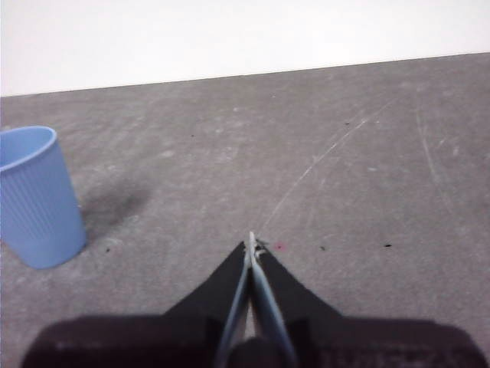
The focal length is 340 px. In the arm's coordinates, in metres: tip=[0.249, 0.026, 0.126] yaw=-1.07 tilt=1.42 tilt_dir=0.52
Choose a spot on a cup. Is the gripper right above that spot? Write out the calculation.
Cup: pixel (34, 198)
Spot straight below the gripper: below the picture
Offset right in the picture ~ -0.171 m
Offset up in the picture ~ 0.123 m
Picture right, in the arm's axes = (cos(yaw), sin(yaw)) = (cos(-1.07), sin(-1.07)) = (0.480, -0.877)
Picture up, in the arm's axes = (-sin(yaw), cos(yaw)) = (0.877, 0.480)
Move = offset right * picture right + offset up * picture up = -0.171 * (0.480, -0.877) + 0.123 * (0.877, 0.480) = (0.026, 0.209) m
Target = tip + move = (0.249, 0.026) + (0.026, 0.209) = (0.275, 0.235) m
Distance to move = sqrt(0.026**2 + 0.209**2) = 0.211 m
Lined up (within 0.02 m)? 0.211 >= 0.02, so no
